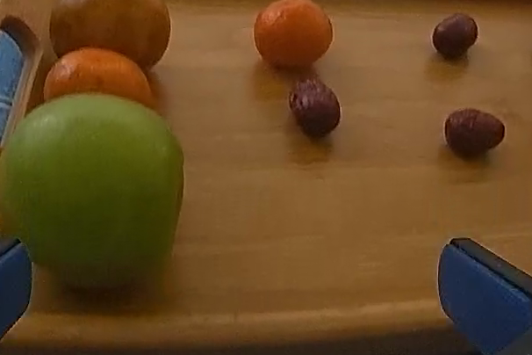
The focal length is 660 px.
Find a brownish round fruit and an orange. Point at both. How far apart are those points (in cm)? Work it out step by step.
Brownish round fruit: at (118, 12), depth ~ 27.1 cm
Orange: at (293, 32), depth ~ 30.3 cm
Difference across the image ~ 7.6 cm
Depth difference = 30.3 - 27.1 = 3.2 cm
Distance = sqrt(difference across the image**2 + depth difference**2) = sqrt(7.6**2 + 3.2**2) = 8.2 cm
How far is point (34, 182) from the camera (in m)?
0.176
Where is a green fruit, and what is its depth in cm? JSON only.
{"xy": [89, 167], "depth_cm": 17.8}
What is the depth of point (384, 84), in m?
0.314
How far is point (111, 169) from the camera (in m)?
0.179
